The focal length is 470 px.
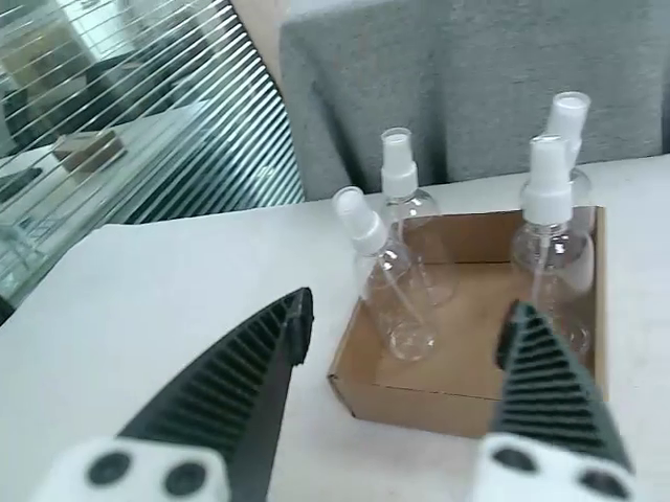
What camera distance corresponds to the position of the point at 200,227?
28.69 inches

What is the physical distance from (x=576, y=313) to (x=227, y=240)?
18.82 inches

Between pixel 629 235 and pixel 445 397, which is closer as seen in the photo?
pixel 445 397

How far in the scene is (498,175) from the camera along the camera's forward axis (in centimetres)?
52.2

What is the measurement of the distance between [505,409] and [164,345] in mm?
496

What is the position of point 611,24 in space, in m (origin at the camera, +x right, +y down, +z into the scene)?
(0.220, -0.187, 0.388)

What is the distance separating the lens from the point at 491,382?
0.34 meters

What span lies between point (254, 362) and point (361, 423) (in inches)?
10.51

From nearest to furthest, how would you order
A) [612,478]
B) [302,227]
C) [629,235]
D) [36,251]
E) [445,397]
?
[612,478], [445,397], [629,235], [302,227], [36,251]

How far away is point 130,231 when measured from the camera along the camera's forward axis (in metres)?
0.82

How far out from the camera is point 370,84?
1.652 ft

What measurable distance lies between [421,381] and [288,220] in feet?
1.12

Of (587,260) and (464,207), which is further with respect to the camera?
(464,207)

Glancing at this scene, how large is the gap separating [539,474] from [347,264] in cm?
44.3

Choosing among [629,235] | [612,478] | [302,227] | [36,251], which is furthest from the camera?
[36,251]

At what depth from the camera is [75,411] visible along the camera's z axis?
49.2 centimetres

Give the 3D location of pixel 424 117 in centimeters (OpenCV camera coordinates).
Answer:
(8.8, -14.5, 51.2)

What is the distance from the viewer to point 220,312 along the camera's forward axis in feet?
1.74

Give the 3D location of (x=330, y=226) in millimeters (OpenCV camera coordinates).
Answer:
(-17, -31, 587)

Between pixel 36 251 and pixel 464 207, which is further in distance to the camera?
pixel 36 251

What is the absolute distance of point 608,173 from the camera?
468 millimetres

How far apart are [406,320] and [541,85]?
0.871 ft

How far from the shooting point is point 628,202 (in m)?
0.43
